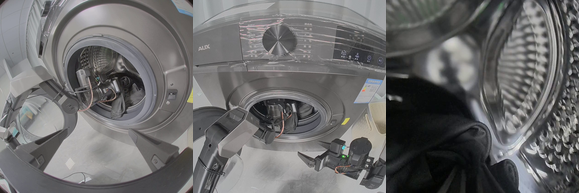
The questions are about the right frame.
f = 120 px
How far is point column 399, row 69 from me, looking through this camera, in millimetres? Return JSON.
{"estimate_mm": 146}
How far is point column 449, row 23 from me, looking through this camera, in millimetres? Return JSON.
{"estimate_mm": 140}
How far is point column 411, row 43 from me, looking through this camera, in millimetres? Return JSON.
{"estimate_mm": 136}
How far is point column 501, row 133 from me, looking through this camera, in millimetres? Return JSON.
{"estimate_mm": 255}
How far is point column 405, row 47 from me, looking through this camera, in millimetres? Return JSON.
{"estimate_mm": 136}
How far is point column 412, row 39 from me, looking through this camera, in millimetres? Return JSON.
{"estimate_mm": 134}
